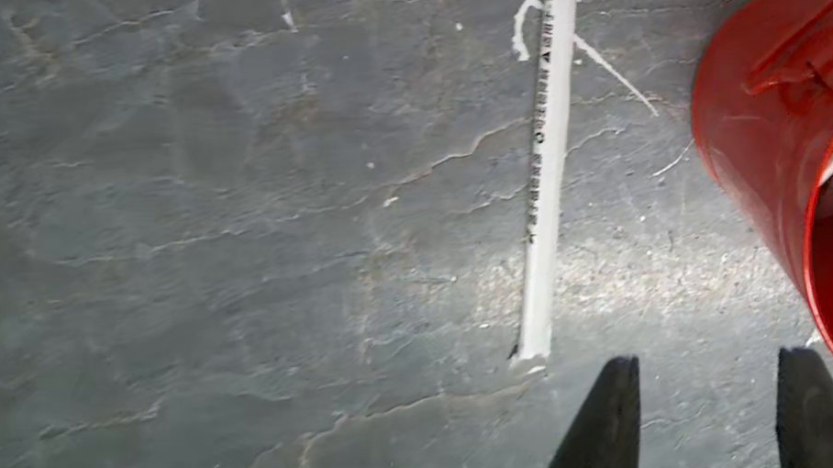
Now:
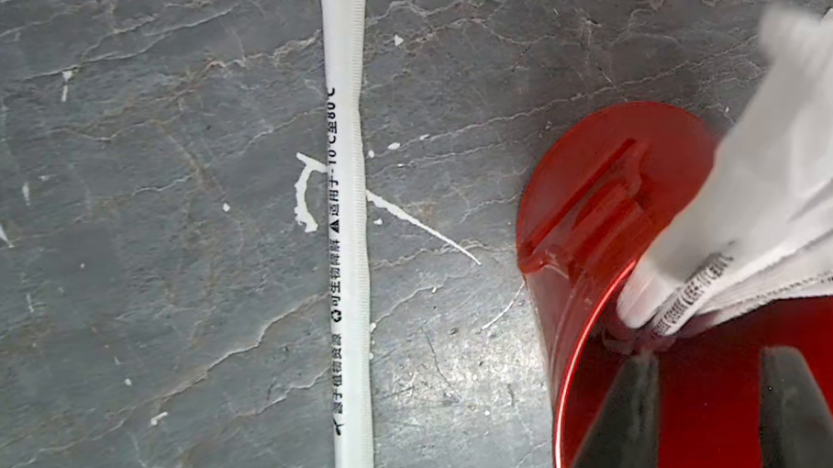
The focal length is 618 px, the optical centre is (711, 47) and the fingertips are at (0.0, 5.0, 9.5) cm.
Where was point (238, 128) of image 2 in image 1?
out of view
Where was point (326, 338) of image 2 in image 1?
[526, 157]
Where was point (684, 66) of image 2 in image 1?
out of view
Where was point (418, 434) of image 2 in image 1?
[591, 259]
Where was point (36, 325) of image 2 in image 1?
[307, 102]
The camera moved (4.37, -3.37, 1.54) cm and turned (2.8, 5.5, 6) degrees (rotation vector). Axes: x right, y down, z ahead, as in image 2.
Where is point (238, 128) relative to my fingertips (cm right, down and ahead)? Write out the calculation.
In image 1: out of view, so can't triangulate
Depth by eye ≈ 19.7 cm
Right of the camera ≈ -15.1 cm
Down from the camera ≈ 2.4 cm
From the fingertips = (right, down, depth) - fingertips = (-15.1, 2.4, 19.7) - (0.0, 5.0, 9.5) = (-15.1, -2.6, 10.2) cm
Between the fingers? no
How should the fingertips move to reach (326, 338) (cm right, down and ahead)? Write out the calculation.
In image 1: (526, 157)
Lens distortion: small
Without the rotation = (526, 157) rotated by (-2.8, -5.5, -6) degrees = (472, 216)
Parallax in x = 472 - 326 = 146 px
Pixels from centre = 472 - 711 = -239 px
Depth = (focal length * move right - pixels from centre * move ahead) / parallax = (618 * 4.37 - (-239) * 1.54) / 146 = (2700.66 - (-368.06)) / 146 = 3068.72 / 146 = 21.0 cm
Right of the camera ≈ -13.1 cm
Down from the camera ≈ 9.3 cm
From the fingertips = (right, down, depth) - fingertips = (-13.1, 9.3, 21.0) - (0.0, 5.0, 9.5) = (-13.1, 4.3, 11.5) cm
Between the fingers? no
